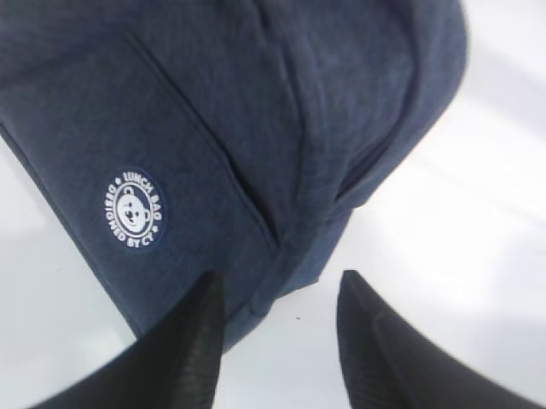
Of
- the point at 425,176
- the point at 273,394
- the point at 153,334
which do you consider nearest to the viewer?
the point at 153,334

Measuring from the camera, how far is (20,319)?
0.27 meters

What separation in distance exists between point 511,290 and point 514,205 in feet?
0.22

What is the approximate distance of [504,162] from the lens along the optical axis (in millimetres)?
342

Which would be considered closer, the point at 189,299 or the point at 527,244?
the point at 189,299

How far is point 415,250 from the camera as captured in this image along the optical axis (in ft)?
1.00

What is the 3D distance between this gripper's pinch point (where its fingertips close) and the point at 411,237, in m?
0.21

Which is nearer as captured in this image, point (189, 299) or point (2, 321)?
point (189, 299)

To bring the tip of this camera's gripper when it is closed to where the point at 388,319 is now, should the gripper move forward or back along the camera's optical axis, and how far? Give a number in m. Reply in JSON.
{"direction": "back", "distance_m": 0.030}

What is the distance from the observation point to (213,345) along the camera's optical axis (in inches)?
4.01

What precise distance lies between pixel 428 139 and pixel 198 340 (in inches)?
11.98

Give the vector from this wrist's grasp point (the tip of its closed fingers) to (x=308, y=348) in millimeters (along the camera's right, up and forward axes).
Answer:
(20, -66, 151)

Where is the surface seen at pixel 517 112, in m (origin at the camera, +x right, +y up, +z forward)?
(0.210, 0.068, 0.364)

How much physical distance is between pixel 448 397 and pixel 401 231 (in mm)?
257

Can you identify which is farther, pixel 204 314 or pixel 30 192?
pixel 30 192

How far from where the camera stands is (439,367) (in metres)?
0.07

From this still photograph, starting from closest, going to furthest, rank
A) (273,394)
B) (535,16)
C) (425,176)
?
(273,394)
(425,176)
(535,16)

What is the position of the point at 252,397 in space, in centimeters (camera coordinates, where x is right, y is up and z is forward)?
(-1.2, -12.6, 25.7)

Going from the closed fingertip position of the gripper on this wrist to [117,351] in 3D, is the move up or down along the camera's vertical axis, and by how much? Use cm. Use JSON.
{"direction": "down", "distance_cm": 6.4}

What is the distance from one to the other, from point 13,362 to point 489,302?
310mm

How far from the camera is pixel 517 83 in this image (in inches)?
14.89

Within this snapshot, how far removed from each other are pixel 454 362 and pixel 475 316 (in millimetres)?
247

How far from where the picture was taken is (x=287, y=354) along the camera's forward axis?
26.9 centimetres

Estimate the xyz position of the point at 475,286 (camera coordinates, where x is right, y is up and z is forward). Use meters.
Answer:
(0.142, -0.067, 0.297)

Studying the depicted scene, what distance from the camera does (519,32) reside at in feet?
1.33

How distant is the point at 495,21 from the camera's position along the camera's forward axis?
1.341 feet

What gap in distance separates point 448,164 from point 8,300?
32.9 centimetres
